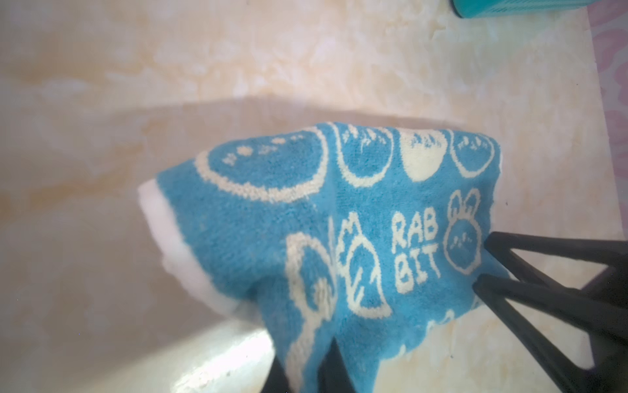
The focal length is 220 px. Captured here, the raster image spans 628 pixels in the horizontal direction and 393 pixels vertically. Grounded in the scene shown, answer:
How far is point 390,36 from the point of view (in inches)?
7.06

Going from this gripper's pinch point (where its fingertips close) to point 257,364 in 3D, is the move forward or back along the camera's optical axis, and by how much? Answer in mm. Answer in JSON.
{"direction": "forward", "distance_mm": 33}

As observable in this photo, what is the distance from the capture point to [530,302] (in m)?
0.120

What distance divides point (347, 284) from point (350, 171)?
0.191ft

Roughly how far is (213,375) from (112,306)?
0.061 m

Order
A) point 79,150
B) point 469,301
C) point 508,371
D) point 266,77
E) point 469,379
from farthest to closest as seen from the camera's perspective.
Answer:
1. point 508,371
2. point 469,379
3. point 469,301
4. point 266,77
5. point 79,150

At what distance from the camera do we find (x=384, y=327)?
5.05 inches

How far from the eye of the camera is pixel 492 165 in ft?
0.627

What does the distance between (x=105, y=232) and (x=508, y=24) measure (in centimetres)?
41.0

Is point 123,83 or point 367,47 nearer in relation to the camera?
point 123,83

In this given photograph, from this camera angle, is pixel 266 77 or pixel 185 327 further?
pixel 266 77

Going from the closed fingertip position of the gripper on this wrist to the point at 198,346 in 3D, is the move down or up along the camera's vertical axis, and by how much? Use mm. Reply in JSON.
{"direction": "down", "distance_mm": 23}

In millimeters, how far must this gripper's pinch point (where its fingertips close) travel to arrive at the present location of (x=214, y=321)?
57

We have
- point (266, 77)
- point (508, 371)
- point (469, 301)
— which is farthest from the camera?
point (508, 371)

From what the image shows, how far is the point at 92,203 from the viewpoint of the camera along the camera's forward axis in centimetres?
10.2

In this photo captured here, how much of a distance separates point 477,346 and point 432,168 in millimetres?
172

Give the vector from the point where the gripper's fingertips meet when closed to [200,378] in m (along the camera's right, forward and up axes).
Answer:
(-0.055, 0.021, -0.039)

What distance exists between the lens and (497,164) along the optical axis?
194 mm

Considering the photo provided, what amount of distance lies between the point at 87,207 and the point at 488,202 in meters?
0.276

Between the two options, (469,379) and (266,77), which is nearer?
(266,77)

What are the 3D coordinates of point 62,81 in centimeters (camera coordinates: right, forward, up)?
(-11.1, 10.0, 4.9)

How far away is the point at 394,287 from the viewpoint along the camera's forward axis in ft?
0.470

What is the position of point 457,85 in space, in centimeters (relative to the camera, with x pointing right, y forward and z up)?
(14.4, 21.0, 9.8)

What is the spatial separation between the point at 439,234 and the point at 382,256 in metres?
0.062

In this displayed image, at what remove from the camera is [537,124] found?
0.267m

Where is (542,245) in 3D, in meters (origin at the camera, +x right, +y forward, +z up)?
(0.161, 0.149, -0.031)

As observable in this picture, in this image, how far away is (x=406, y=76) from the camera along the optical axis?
18.4 cm
